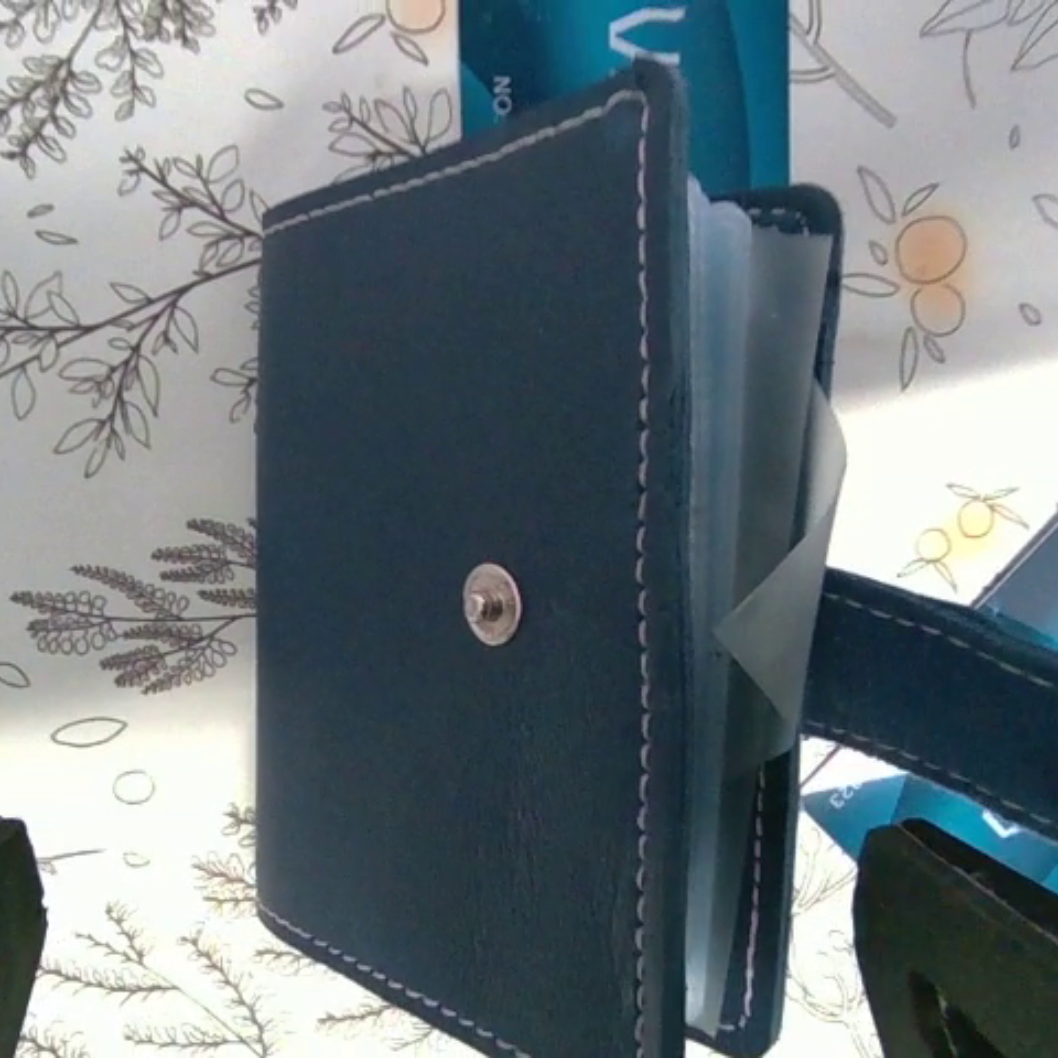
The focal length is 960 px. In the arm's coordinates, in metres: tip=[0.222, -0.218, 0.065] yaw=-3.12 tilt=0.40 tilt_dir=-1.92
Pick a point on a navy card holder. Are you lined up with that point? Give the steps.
Navy card holder: at (468, 598)
Where the gripper would land: (434, 819)
Error right in the picture: about 0.004 m
Error up in the picture: about 0.026 m
Picture right, in the arm's axes = (cos(yaw), sin(yaw)) = (cos(-3.12), sin(-3.12)) = (-1.000, -0.022)
Picture up, in the arm's axes = (-sin(yaw), cos(yaw)) = (0.022, -1.000)
Move = error right * picture right + error up * picture up = 0.004 * (-1.000, -0.022) + 0.026 * (0.022, -1.000) = (-0.003, -0.026) m
Target = tip + move = (0.222, -0.218) + (-0.003, -0.026) = (0.219, -0.244) m
Length of the move = sqrt((-0.003)^2 + (-0.026)^2) = 0.026 m
Lined up (within 0.02 m)? 0.026 >= 0.02, so no
